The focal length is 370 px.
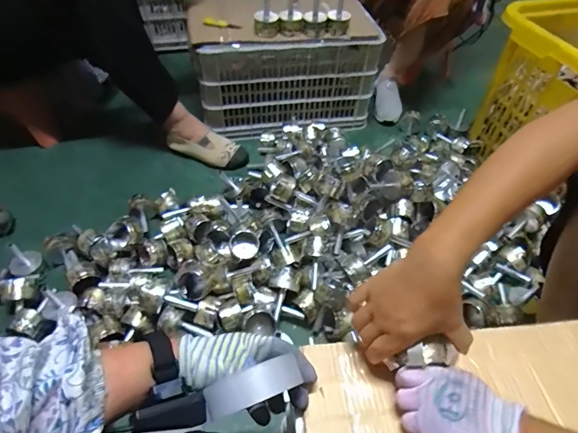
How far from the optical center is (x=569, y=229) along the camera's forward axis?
59.0 cm

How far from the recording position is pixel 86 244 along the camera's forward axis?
0.816m

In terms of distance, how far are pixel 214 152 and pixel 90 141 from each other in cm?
41.0

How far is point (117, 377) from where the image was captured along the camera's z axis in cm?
35.8

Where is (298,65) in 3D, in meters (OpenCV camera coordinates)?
(0.026, -0.415, 1.017)

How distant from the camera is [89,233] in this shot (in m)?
0.816

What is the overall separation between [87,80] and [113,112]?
172 millimetres

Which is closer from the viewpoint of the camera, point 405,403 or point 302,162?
point 405,403

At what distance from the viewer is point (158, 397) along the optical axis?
36.2 centimetres

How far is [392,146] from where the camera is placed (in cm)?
93.9

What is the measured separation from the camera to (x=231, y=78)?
1018 mm

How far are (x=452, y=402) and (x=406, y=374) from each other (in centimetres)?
4.6

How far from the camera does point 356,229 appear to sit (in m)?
0.866

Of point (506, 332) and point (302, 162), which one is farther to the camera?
point (302, 162)

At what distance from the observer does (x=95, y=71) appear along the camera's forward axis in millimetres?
1115

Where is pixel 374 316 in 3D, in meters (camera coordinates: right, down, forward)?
(0.089, 0.105, 0.388)

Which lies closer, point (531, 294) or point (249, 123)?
point (531, 294)

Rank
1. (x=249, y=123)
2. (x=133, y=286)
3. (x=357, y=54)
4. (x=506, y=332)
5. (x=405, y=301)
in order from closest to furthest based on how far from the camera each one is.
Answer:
1. (x=405, y=301)
2. (x=506, y=332)
3. (x=133, y=286)
4. (x=357, y=54)
5. (x=249, y=123)

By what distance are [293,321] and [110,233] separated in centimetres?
43.7

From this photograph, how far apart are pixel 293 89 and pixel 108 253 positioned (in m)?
0.661

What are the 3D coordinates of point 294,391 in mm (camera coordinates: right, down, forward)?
(6, 182, 384)

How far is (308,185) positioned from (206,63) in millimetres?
428

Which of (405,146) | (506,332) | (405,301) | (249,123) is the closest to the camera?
(405,301)
